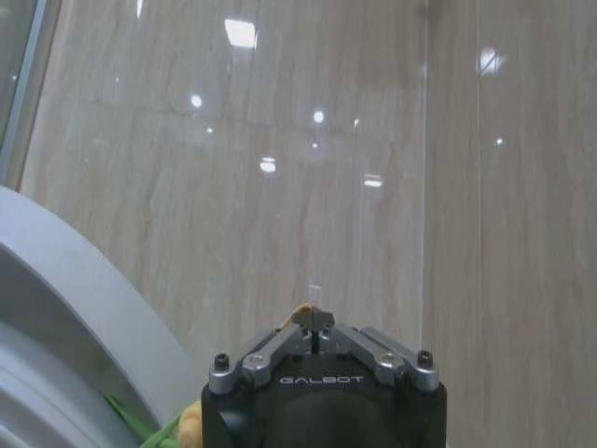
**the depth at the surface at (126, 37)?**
33.5 in.

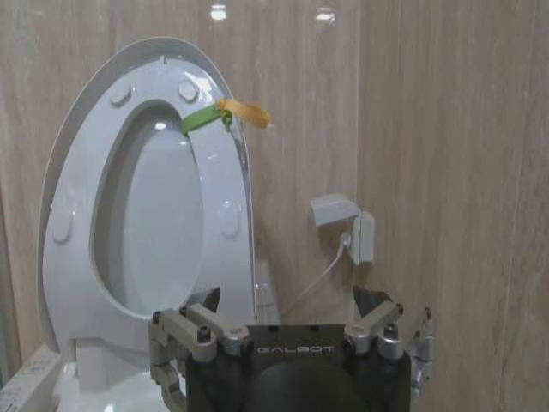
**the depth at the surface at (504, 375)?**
13.5 in.

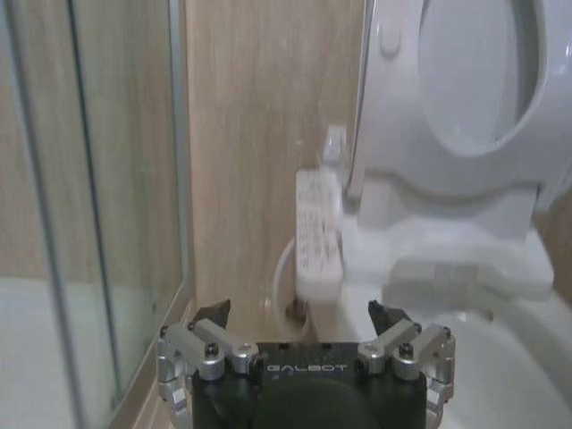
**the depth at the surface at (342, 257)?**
20.5 in.

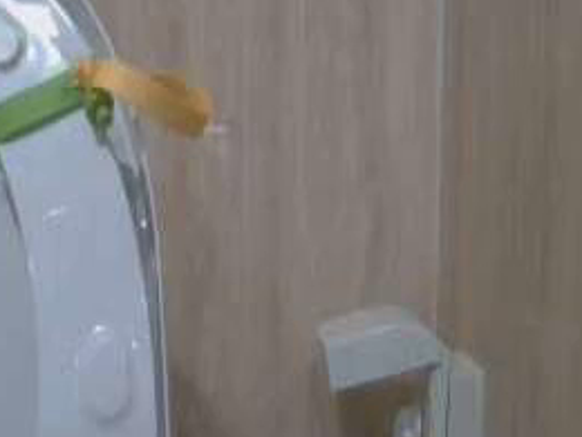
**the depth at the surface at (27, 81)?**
21.0 in.

